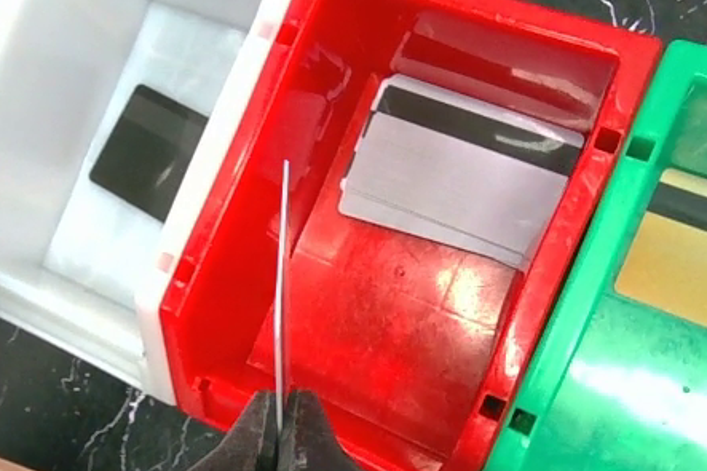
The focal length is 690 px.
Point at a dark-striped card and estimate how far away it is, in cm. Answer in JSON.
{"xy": [150, 142], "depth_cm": 33.1}
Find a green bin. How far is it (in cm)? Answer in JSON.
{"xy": [663, 414], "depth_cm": 26.7}
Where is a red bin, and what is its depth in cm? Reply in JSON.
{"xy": [391, 334], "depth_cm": 29.6}
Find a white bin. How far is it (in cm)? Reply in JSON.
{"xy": [24, 125], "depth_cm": 29.9}
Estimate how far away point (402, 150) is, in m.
0.297
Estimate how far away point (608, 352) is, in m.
0.273
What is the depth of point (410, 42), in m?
0.261
